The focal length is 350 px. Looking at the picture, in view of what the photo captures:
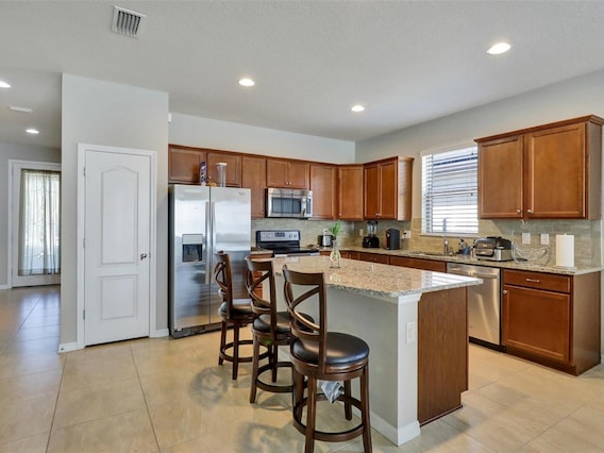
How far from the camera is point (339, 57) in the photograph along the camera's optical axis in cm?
317

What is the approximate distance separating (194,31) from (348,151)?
13.6 ft

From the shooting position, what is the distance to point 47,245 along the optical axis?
7212 mm

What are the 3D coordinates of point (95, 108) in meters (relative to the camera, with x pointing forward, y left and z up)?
(3.75, 2.20, 1.25)

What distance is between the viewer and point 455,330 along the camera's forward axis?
7.73ft

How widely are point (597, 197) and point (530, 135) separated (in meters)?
0.86

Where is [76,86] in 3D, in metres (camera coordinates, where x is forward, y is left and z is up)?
(3.65, 2.34, 1.45)

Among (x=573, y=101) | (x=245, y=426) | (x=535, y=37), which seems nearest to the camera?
(x=245, y=426)

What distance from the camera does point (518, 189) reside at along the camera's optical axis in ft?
12.0

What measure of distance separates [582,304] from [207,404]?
332 cm

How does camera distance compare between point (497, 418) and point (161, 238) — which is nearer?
point (497, 418)

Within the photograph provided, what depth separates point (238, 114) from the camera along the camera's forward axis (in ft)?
16.0

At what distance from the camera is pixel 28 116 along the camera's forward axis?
5120 millimetres

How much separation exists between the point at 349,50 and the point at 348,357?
2.55 meters

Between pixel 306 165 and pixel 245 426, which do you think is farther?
pixel 306 165

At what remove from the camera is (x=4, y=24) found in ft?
8.93

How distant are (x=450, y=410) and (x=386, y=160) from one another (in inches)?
152

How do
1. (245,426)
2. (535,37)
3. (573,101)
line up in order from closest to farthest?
(245,426)
(535,37)
(573,101)

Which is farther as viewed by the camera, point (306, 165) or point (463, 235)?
point (306, 165)

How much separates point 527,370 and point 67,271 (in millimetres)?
4592

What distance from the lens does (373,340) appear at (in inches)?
87.4

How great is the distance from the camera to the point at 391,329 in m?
2.08

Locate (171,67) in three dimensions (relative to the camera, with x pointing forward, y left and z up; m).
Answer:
(3.40, 1.27, 1.55)
